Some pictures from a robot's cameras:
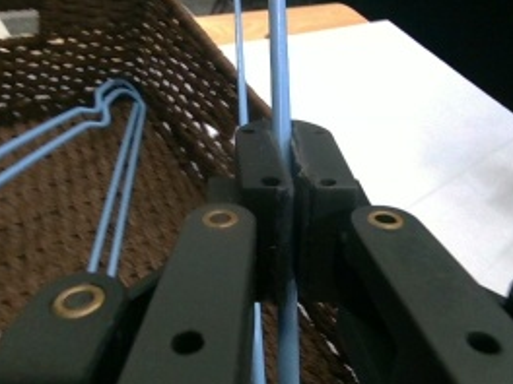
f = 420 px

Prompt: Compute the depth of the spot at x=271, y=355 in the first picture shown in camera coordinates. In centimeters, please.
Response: 28.2

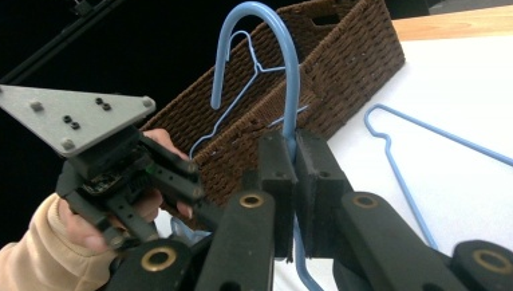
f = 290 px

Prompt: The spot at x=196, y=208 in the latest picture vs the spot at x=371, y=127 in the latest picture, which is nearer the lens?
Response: spot at x=196, y=208 in the latest picture

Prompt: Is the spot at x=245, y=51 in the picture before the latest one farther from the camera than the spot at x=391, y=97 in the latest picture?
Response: Yep

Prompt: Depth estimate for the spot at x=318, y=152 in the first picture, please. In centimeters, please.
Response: 10.4

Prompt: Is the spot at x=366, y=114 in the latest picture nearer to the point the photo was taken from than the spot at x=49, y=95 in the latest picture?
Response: Nope

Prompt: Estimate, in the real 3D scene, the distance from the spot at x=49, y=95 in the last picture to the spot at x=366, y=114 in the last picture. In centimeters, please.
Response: 34.1

